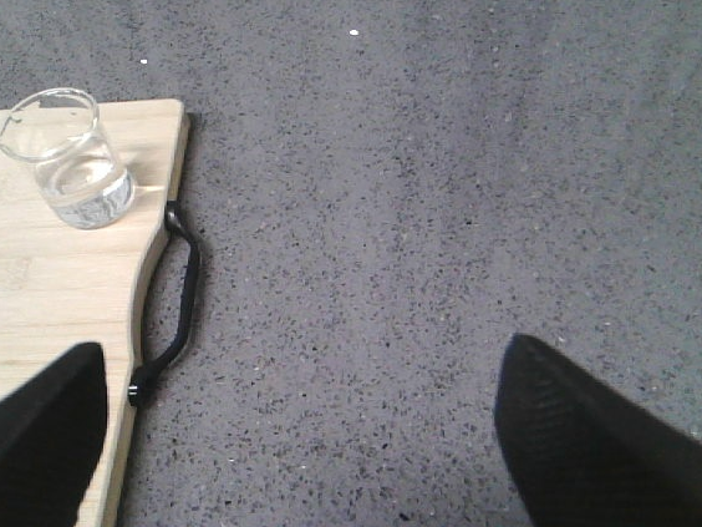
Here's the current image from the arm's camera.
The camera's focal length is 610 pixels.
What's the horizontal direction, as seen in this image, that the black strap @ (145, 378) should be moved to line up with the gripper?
Right.
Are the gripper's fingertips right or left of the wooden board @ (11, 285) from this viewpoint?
Right.
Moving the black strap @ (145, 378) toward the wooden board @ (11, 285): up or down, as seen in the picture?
Up.
